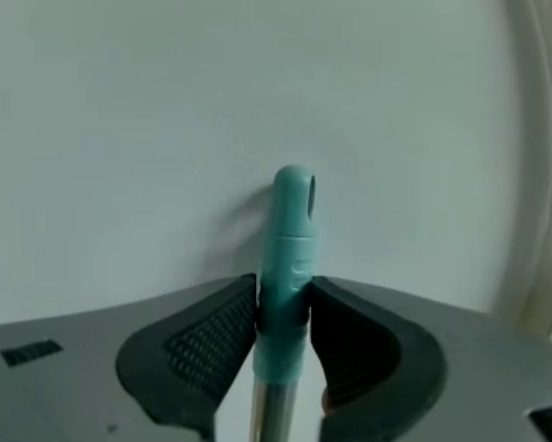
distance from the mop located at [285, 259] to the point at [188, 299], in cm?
approximately 4.3 centimetres
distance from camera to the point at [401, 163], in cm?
approximately 11.1 centimetres
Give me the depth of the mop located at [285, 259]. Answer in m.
approximately 0.104 metres
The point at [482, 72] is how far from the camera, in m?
approximately 0.096 metres
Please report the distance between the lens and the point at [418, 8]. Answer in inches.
approximately 3.4 inches
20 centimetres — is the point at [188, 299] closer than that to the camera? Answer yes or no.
yes
